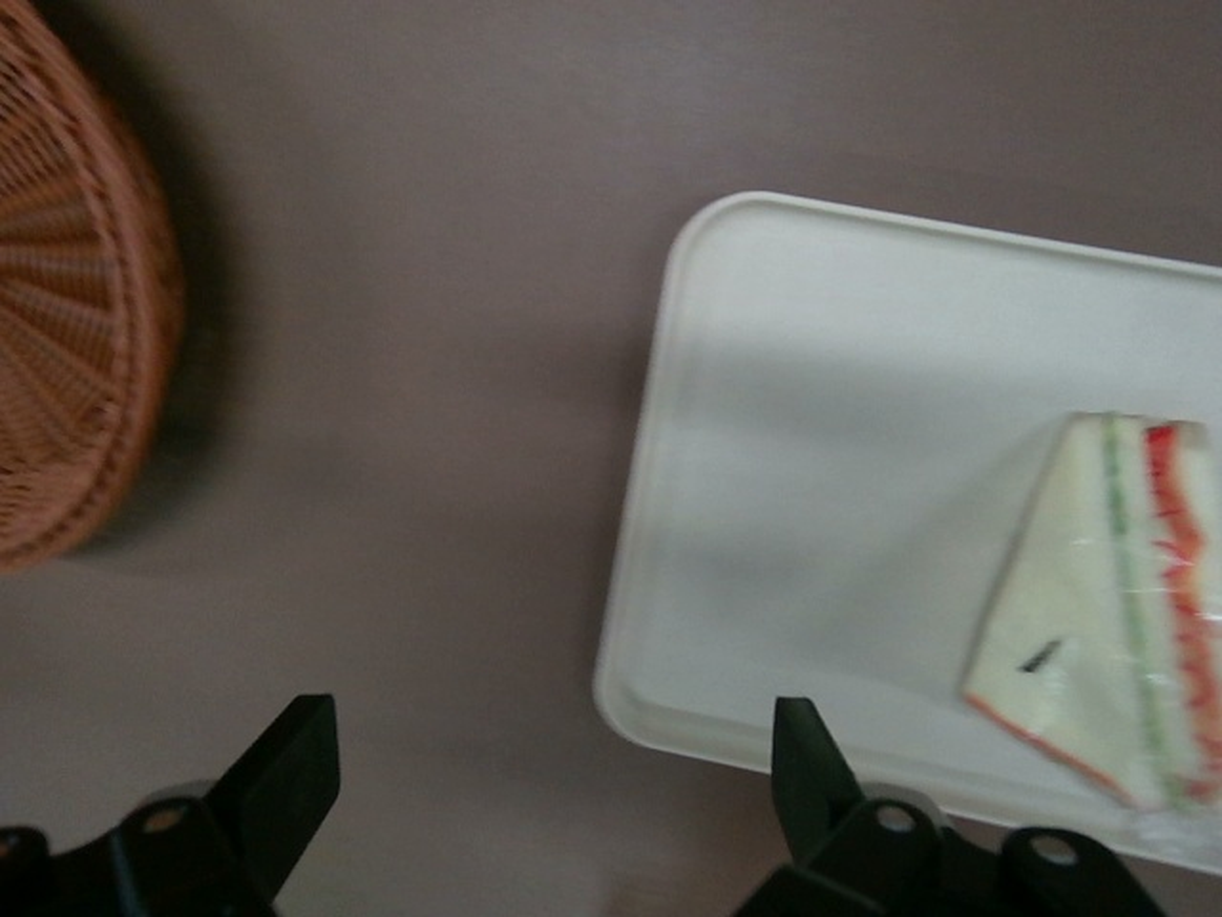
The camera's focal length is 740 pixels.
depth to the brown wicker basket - 13.0 inches.
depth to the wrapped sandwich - 12.4 inches.
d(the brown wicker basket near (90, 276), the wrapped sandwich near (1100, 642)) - 18.6 inches.
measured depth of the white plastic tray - 12.4 inches.
